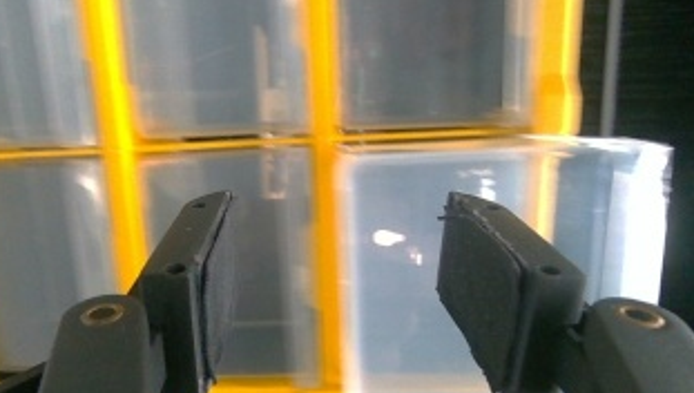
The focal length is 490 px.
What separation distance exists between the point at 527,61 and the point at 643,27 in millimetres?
2224

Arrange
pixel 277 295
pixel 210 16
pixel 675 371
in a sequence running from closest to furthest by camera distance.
1. pixel 675 371
2. pixel 210 16
3. pixel 277 295

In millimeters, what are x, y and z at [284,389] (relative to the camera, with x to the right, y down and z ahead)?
(-31, 95, 231)

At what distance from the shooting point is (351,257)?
226 millimetres

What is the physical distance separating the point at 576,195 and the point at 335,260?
0.358 ft

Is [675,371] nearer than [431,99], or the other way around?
[675,371]

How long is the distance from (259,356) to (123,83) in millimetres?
144

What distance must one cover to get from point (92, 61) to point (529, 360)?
0.207m

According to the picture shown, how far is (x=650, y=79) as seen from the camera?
6.813 feet

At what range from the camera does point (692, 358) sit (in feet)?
0.214

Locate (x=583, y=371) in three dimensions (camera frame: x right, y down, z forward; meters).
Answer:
(0.035, 0.026, 0.075)

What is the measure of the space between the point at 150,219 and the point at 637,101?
7.470ft

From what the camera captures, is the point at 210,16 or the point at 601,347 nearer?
the point at 601,347

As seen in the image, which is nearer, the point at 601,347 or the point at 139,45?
the point at 601,347

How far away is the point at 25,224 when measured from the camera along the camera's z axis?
0.718 feet

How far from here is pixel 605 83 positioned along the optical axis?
2067 mm

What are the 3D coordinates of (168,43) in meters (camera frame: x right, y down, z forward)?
(-0.079, -0.068, 0.210)

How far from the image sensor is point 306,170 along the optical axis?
22.0 cm

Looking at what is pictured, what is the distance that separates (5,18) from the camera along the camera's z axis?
20.2cm

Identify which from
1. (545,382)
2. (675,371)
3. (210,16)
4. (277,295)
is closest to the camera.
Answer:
(675,371)

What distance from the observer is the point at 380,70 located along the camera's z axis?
0.217 metres

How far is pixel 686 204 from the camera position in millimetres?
2162

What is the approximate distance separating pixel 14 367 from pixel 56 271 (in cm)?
6.2
